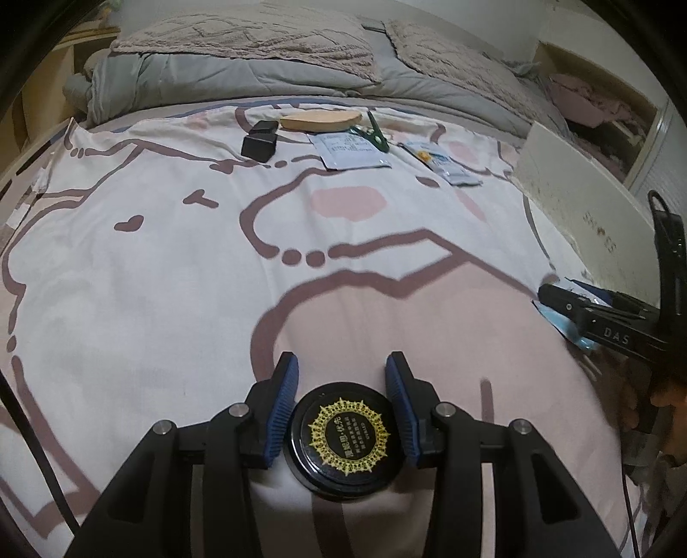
Say which is nearer to the lens: point (326, 220) or point (186, 478).
point (186, 478)
Depth estimate for point (364, 245), please.
16.2 cm
Taking point (484, 368) as the reference, how far behind it is point (278, 93) in depth?
32.2 cm
If I'm looking through this camera, how far away is point (423, 501)?
7.9 cm
What is the distance between point (186, 478) and point (326, 220), measured point to point?
16.1 cm
I'd like to know the distance between point (484, 368) and point (278, 93).
61.4 cm
Could you tell me how far apart point (364, 245) and point (427, 167) really are?
17.3 cm
